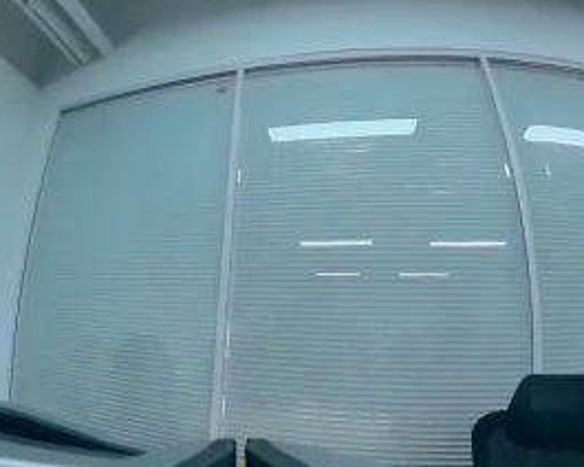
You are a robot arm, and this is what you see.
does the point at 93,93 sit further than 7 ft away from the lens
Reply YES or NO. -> NO
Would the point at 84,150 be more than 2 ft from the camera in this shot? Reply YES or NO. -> YES
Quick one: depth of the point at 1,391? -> In camera coordinates, the point at 1,391 has a depth of 3.6 ft.
